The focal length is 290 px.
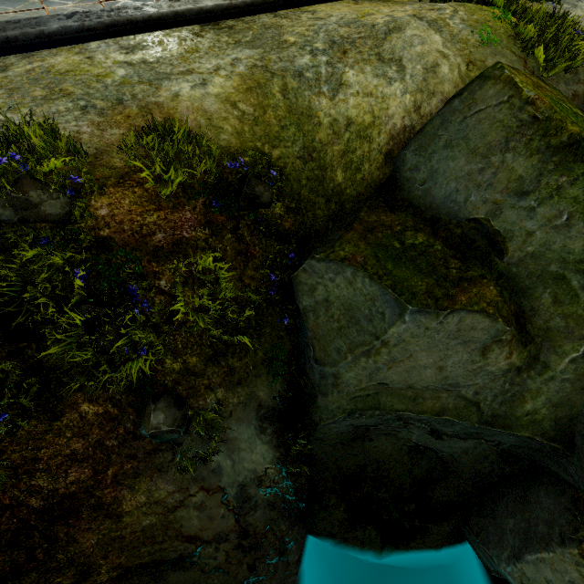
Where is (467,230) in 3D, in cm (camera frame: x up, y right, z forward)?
(98, 280, 466)

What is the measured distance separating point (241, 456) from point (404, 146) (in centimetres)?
632

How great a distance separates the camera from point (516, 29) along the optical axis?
5.88 m

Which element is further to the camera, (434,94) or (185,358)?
(434,94)

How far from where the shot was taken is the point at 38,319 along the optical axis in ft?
11.4

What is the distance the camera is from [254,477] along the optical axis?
17.5ft

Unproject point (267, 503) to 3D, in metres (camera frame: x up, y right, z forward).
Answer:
(-4.24, -0.49, 5.86)

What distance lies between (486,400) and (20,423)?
652 centimetres

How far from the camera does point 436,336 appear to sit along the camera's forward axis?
4258mm

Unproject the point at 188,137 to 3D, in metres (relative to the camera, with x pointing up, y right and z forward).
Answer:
(2.45, -1.64, 4.62)

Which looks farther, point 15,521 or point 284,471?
point 284,471

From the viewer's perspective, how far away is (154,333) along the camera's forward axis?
3.71 meters

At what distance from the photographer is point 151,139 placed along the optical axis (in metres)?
4.27

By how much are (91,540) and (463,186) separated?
733 centimetres

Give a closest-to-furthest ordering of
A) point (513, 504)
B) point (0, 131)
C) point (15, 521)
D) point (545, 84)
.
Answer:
point (15, 521), point (0, 131), point (545, 84), point (513, 504)

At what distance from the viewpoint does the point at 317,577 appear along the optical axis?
8.11 meters

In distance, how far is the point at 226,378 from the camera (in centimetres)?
458

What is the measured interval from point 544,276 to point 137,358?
568 centimetres

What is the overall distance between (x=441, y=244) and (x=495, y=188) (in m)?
1.05

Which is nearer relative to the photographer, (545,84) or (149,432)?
(149,432)

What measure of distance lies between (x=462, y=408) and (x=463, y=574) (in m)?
7.28

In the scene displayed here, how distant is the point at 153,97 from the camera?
4.77 meters

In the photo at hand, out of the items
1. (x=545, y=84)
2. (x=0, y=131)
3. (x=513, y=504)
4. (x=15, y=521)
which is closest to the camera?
(x=15, y=521)
